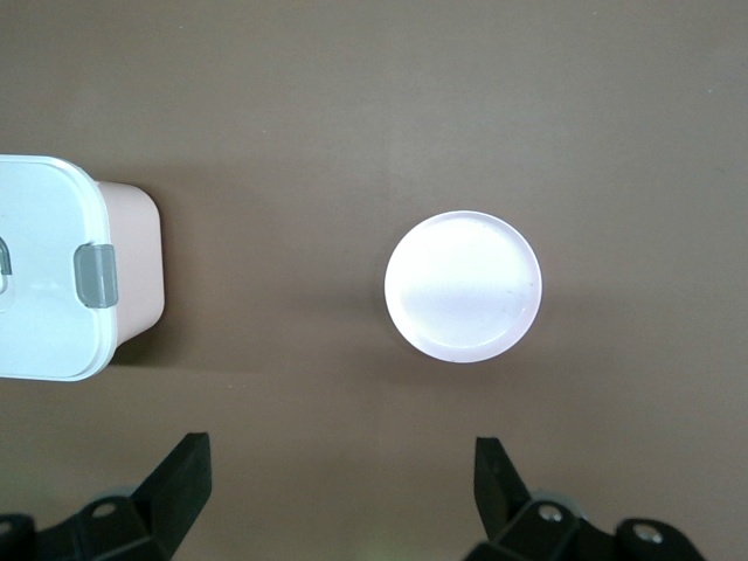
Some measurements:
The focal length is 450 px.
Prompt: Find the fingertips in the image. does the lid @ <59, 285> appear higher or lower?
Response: higher

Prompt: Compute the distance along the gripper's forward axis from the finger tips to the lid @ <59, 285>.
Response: 31 centimetres

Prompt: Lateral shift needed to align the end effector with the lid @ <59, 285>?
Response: 32 centimetres to the left

